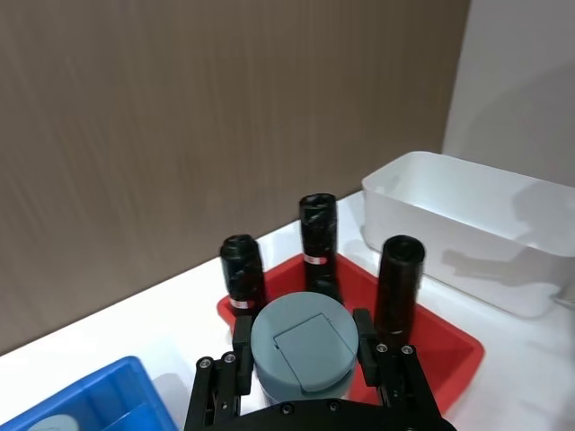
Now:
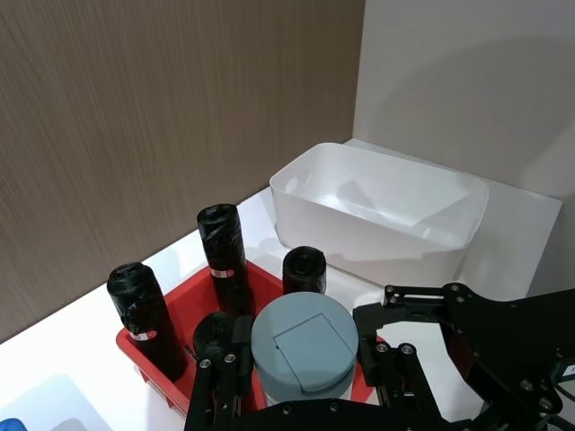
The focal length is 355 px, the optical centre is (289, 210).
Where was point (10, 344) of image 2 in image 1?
[125, 303]
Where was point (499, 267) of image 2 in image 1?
out of view
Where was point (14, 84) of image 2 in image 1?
[160, 79]
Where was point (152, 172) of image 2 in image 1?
[254, 166]
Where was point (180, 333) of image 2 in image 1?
hidden
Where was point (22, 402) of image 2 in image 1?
[134, 352]
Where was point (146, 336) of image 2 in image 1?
[246, 304]
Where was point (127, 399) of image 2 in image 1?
hidden
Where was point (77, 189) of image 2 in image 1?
[192, 173]
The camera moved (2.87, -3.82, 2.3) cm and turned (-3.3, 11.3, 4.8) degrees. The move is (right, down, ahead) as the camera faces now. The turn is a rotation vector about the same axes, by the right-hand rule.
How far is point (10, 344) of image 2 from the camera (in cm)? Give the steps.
Match in image 1: (125, 303)
Lens distortion: small
With the camera's turn undone = (125, 303) rotated by (3.3, -11.3, -4.8) degrees = (43, 309)
Parallax in y = 309 − 344 = -35 px
Pixels from centre = 309 − 210 = 99 px
Depth = (focal length × move down − pixels from centre × move ahead) / parallax = (355 × (-3.82) − 99 × 2.3) / (-35) = (-1356.1 − 227.7) / (-35) = -1583.8 / (-35) = 45.3 cm
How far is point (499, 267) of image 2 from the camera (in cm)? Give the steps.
Match in image 1: out of view, so can't triangulate
Depth ≈ 54.8 cm
